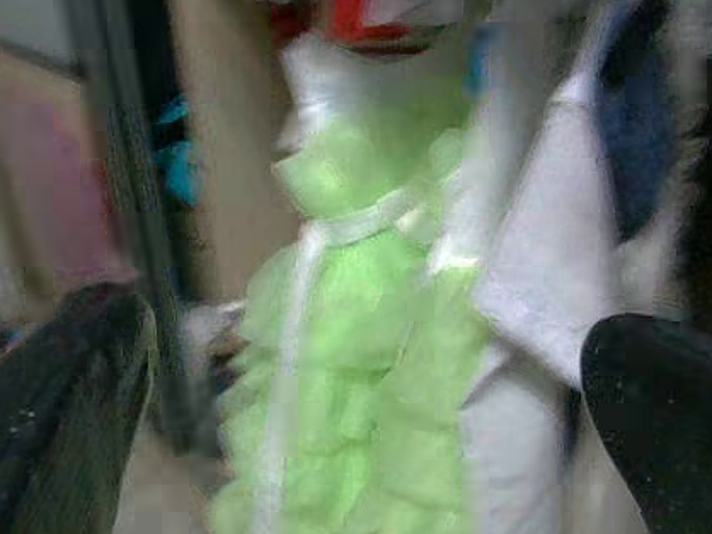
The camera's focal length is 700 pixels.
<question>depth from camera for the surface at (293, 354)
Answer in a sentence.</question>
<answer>From the lens, the surface at (293, 354) is about 738 mm away.</answer>
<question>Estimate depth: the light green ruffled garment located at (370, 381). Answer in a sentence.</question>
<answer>The light green ruffled garment located at (370, 381) sits 709 mm from the camera.</answer>
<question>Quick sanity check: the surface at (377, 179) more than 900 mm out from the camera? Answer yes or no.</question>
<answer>No</answer>
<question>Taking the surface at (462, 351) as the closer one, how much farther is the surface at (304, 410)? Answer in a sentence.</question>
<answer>The distance from the camera to the surface at (304, 410) minus the distance to the surface at (462, 351) comes out to 174 mm.</answer>
